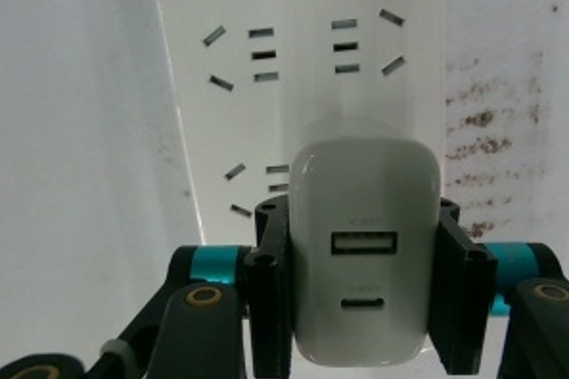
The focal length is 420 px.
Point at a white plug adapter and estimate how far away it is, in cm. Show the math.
Position in the image: (364, 177)
Edges: (294, 245), (433, 245)
Span in the image = 433 - 294 = 139 px
Physical span: about 3.2 cm
Depth = focal length * physical span / span in the image = 420 * 3.2 / 139 = 9.7 cm
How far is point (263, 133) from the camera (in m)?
0.136
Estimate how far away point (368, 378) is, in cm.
20.2
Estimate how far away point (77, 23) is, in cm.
14.9
